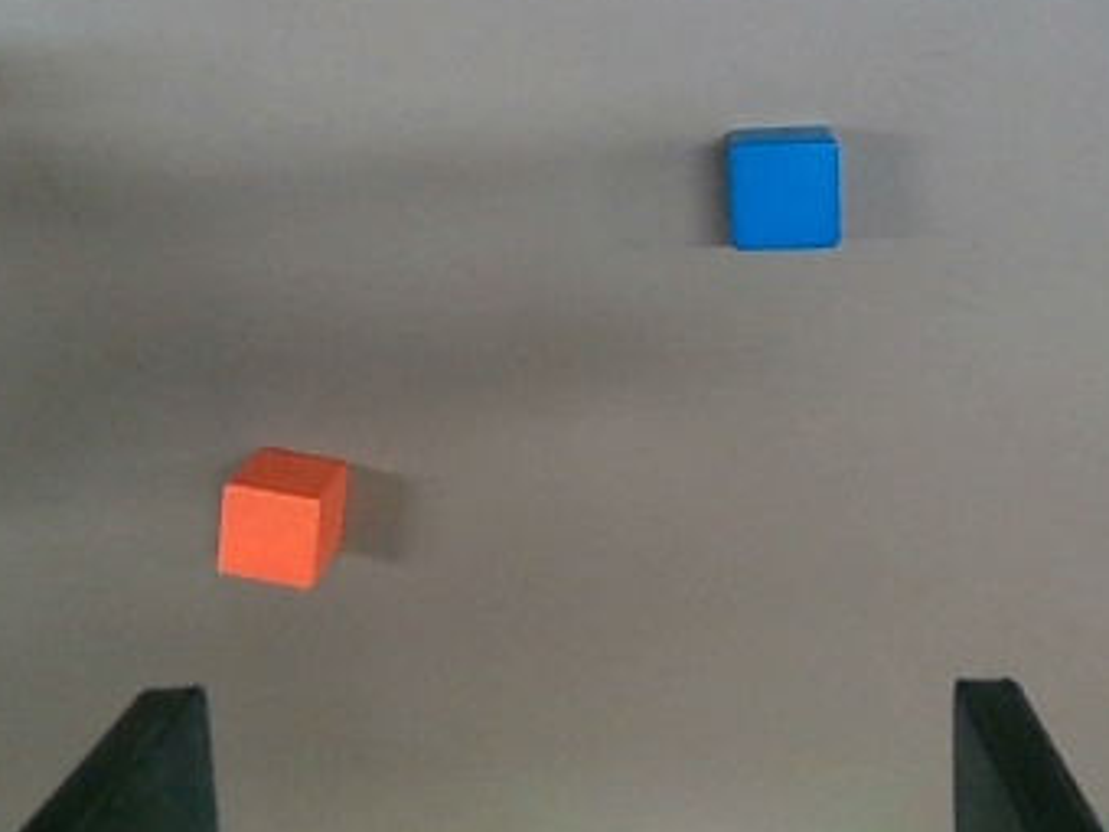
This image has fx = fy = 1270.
Operator: To guard the small orange-red matte cube at column 285, row 500 against a sideways collision with the blue block at column 784, row 171, on which side of the small orange-red matte cube at column 285, row 500 should a bumper go, right or left?
Robot: right
Operator: If you scanned the image starting at its left edge, which would you reach last, the blue block at column 784, row 171 or the small orange-red matte cube at column 285, row 500?
Robot: the blue block
